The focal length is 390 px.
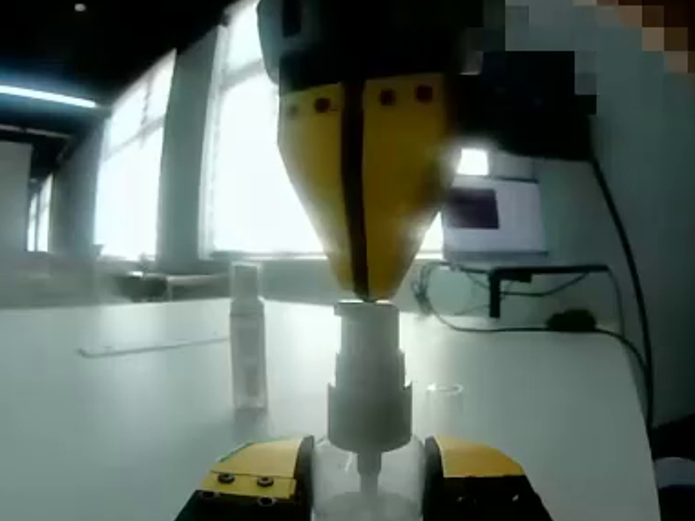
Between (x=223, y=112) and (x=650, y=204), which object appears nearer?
(x=650, y=204)

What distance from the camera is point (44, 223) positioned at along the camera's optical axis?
4532mm

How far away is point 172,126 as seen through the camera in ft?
9.08

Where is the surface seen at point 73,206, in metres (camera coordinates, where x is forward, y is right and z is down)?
(4.060, -3.553, -0.753)

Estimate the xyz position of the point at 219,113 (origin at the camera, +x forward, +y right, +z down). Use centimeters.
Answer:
(242.7, -87.4, -102.5)

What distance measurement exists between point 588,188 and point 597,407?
104.4 centimetres

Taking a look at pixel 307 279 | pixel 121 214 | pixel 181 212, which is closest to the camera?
pixel 307 279

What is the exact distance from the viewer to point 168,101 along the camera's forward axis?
2.84m

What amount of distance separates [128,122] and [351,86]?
14.038ft

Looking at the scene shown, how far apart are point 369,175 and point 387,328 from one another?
40 mm

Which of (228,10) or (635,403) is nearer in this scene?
(635,403)

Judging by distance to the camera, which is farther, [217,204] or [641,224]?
[217,204]

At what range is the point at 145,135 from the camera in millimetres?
3104

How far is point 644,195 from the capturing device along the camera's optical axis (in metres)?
0.82

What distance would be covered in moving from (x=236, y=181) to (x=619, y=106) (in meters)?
2.14

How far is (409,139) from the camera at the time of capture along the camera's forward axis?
0.10 m

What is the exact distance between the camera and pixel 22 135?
3.58 metres

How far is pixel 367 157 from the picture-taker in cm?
9.9

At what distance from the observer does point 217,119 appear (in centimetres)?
243.5

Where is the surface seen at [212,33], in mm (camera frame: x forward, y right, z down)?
(2518, -1045, -1807)

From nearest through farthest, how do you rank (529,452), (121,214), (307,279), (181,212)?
1. (529,452)
2. (307,279)
3. (181,212)
4. (121,214)

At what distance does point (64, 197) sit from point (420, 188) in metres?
5.86

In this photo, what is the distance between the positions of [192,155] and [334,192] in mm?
2803
